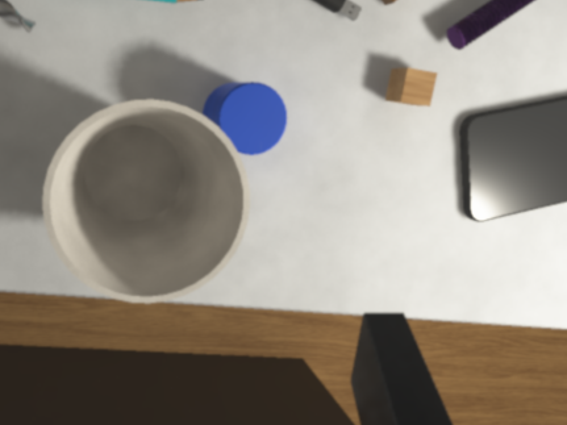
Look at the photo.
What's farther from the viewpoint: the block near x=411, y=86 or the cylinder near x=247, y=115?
The block
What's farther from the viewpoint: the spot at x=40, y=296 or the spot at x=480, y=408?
The spot at x=480, y=408
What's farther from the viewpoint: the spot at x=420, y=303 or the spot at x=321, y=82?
The spot at x=420, y=303
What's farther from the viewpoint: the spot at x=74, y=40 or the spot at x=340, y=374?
The spot at x=340, y=374
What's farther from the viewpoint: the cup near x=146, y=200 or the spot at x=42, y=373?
The spot at x=42, y=373
